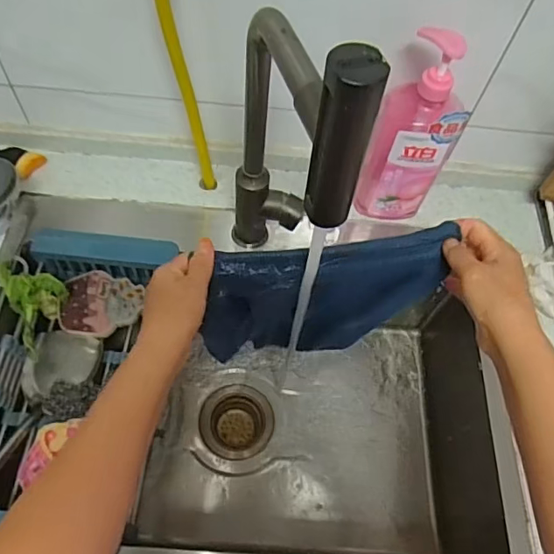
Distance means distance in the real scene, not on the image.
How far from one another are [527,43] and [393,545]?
2.294 feet

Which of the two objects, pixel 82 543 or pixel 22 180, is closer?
pixel 82 543

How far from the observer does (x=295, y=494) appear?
740 millimetres

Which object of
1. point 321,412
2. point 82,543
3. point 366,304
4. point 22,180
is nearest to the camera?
point 82,543

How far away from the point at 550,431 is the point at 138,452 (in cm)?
29.1

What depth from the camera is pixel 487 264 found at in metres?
0.423

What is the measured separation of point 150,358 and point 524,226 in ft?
1.934

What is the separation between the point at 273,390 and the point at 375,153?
0.384 metres

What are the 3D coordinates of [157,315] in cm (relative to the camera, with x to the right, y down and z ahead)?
(-9.8, 3.2, 42.1)

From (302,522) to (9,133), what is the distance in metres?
0.694

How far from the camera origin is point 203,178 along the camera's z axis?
72.9cm

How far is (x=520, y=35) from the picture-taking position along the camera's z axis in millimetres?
670

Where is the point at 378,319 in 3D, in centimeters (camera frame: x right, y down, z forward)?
(11.6, 4.9, 58.4)

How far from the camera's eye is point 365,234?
880 mm

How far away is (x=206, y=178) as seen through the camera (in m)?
0.726

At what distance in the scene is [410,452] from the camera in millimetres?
769

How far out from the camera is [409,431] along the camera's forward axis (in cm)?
78.3

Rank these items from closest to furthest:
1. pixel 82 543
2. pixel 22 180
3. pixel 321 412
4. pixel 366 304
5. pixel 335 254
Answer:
pixel 82 543 → pixel 335 254 → pixel 366 304 → pixel 22 180 → pixel 321 412

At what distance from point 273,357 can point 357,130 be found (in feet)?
1.848

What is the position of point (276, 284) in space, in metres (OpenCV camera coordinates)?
(-0.001, 0.007, 0.505)

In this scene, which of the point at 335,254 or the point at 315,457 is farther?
the point at 315,457

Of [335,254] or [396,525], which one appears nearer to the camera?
[335,254]

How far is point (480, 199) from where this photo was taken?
0.771 m
